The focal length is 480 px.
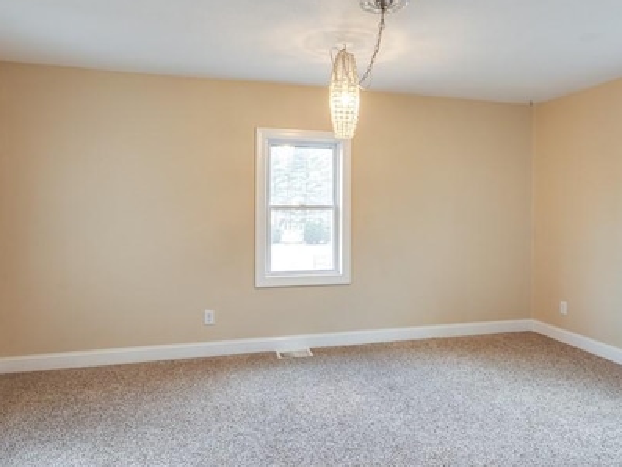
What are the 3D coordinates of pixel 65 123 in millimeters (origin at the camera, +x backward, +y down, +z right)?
(-4032, -905, -1981)

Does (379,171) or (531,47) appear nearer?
(531,47)

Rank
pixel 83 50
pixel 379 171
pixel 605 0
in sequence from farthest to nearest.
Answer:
pixel 379 171 → pixel 83 50 → pixel 605 0

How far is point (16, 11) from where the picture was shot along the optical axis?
2877 millimetres

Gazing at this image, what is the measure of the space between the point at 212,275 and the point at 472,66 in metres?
2.82

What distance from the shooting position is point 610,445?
8.67 ft

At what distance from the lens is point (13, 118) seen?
3.95m

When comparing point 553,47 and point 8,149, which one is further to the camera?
point 8,149

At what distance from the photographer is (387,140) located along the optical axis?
15.3ft

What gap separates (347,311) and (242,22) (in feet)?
9.14

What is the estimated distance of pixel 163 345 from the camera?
4306 millimetres

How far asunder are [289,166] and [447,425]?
103 inches

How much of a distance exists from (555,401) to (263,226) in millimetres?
2696

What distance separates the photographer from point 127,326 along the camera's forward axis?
4.25 metres

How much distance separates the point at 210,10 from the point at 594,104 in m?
3.46

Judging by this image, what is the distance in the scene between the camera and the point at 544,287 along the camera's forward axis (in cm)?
491

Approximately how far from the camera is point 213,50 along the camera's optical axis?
3491 mm

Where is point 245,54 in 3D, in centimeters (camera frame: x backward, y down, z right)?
(-354, -133, -48)

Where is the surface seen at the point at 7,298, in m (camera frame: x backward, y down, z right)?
(-4.02, 0.50, -2.36)

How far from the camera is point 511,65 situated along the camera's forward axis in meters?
3.63

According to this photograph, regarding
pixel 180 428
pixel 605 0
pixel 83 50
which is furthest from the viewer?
pixel 83 50

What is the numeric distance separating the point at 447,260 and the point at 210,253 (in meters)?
2.34
